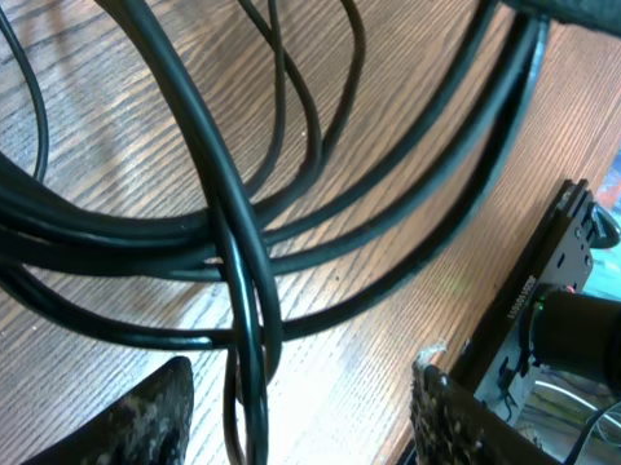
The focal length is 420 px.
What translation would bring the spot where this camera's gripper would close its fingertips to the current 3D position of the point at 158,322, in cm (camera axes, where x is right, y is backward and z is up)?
(-7.1, -10.3, -0.9)

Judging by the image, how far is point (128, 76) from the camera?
182mm

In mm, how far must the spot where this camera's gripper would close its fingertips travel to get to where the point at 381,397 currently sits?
218

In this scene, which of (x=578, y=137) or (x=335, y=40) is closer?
(x=335, y=40)

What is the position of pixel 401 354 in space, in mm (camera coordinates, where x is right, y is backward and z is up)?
(65, -299, -87)

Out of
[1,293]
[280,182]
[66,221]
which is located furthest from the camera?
[280,182]

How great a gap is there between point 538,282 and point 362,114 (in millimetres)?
215

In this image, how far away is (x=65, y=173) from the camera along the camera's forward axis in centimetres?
17.1

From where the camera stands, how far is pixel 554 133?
39.5 centimetres

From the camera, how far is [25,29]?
0.523ft

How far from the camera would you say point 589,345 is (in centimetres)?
28.6

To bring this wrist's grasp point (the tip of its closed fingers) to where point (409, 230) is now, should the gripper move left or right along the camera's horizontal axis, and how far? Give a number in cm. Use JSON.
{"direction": "right", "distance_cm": 7.0}

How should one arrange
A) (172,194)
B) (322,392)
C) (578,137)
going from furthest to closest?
(578,137) > (322,392) > (172,194)

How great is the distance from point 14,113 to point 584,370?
0.357m

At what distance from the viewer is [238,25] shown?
208mm

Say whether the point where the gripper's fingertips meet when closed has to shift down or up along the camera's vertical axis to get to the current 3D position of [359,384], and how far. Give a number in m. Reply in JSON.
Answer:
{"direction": "down", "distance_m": 0.067}

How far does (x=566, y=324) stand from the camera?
0.304 meters

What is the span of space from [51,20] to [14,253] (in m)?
0.145

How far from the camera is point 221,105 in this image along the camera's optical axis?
0.207 m

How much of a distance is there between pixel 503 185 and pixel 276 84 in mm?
230

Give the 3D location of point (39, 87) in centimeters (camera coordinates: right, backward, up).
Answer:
(-10.7, -16.3, 5.7)

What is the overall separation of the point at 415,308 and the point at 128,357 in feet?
0.640

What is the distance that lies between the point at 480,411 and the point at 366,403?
0.230 metres

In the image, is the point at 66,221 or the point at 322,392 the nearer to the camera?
the point at 66,221

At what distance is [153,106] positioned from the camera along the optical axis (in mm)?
189

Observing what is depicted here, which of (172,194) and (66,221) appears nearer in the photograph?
(66,221)

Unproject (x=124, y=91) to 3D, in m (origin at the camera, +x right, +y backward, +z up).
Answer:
(-0.081, -0.181, 0.062)
